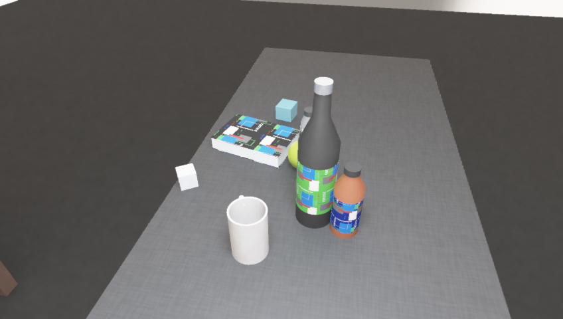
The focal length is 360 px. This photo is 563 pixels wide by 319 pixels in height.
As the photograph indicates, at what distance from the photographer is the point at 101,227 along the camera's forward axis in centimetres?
171.1

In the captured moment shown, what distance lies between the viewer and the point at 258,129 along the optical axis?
3.135ft

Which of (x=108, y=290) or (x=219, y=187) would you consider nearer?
(x=108, y=290)

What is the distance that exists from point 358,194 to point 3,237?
1.771m

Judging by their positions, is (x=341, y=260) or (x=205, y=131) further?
(x=205, y=131)

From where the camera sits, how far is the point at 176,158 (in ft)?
7.025

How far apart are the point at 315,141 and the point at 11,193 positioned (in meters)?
1.974

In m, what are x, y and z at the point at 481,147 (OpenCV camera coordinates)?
(1.233, -0.072, 2.227)

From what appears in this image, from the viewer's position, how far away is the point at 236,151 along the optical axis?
2.993ft

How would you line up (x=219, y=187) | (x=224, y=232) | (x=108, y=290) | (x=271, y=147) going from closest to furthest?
(x=108, y=290) < (x=224, y=232) < (x=219, y=187) < (x=271, y=147)

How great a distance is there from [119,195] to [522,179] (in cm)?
217.6

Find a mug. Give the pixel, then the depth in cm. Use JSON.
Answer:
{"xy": [251, 235], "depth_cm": 60.9}

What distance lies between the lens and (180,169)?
0.812 m

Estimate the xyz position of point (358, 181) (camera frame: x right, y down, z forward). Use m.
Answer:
(0.135, 0.038, 0.636)

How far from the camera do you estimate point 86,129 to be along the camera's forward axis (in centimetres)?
238.9

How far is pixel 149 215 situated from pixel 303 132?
54.10 inches

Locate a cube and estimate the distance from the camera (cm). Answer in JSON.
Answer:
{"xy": [186, 177], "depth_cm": 79.8}

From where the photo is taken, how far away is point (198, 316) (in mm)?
578

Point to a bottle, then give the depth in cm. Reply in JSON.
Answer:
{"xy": [347, 202], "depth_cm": 64.6}

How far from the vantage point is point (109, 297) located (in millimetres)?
604
